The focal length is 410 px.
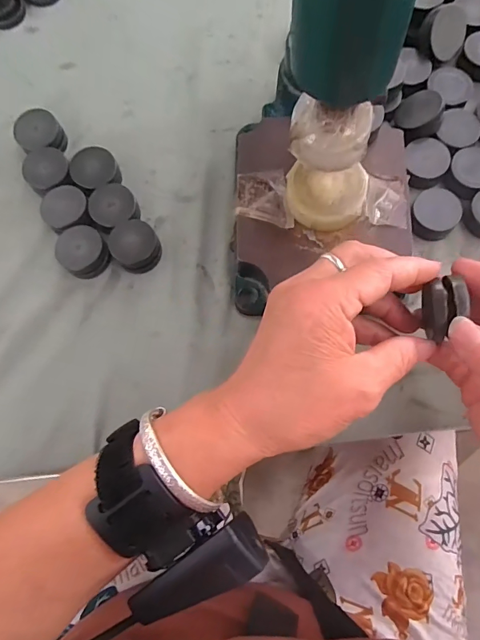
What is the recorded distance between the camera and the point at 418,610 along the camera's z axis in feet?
0.915

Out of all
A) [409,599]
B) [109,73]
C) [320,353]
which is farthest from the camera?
[109,73]

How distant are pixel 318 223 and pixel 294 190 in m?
0.025

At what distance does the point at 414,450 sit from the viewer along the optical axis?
1.046 feet

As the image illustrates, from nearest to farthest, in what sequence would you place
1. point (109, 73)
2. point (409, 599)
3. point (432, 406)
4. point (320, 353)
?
point (320, 353), point (432, 406), point (409, 599), point (109, 73)

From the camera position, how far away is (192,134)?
1.110ft

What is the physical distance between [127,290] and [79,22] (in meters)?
0.243

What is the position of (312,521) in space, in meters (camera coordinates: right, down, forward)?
(0.067, 0.186, 0.350)

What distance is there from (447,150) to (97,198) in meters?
0.251

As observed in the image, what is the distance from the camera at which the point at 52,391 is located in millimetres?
283

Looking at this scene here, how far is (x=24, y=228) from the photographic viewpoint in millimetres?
326

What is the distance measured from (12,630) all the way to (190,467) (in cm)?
10.4

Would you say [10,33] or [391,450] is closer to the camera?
[391,450]

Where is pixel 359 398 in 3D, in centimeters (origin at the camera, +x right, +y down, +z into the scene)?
(5.3, 3.5, 17.5)

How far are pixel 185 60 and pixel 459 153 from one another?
0.226m

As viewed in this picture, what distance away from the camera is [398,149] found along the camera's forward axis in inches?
11.37

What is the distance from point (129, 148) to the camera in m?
0.341

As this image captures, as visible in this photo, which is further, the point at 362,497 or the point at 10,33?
the point at 10,33

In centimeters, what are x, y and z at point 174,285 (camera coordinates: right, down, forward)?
(-4.5, -2.2, 29.8)

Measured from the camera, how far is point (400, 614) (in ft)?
0.914

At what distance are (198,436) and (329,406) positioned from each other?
0.060 meters

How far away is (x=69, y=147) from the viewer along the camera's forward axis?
343 mm

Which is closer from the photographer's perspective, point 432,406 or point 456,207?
point 432,406
